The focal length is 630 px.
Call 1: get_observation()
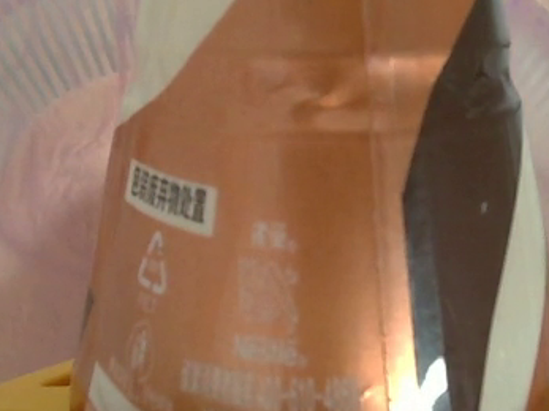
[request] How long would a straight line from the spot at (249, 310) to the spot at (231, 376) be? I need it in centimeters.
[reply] 0.6
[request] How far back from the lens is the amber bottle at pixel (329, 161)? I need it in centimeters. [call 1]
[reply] 5.5
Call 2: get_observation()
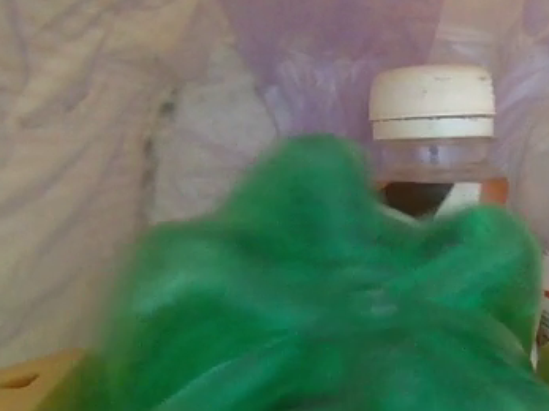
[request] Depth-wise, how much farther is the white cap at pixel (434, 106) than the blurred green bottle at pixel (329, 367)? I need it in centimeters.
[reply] 8.4
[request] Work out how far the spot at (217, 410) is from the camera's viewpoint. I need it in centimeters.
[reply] 6.9
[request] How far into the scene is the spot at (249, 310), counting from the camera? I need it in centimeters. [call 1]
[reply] 5.5
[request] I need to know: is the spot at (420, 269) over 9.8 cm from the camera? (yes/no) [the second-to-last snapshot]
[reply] No.
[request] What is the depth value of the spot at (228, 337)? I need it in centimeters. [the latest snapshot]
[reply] 7.5
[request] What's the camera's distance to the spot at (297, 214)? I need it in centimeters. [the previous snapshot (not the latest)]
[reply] 5.5
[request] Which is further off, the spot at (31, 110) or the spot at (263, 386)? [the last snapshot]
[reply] spot at (31, 110)
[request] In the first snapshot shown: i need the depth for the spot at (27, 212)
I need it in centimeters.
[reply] 29.8
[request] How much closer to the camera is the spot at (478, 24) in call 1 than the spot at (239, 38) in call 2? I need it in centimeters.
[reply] 12.0
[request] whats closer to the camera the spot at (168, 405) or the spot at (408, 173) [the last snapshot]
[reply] spot at (168, 405)
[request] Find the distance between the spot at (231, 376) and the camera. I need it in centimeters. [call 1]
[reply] 5.5
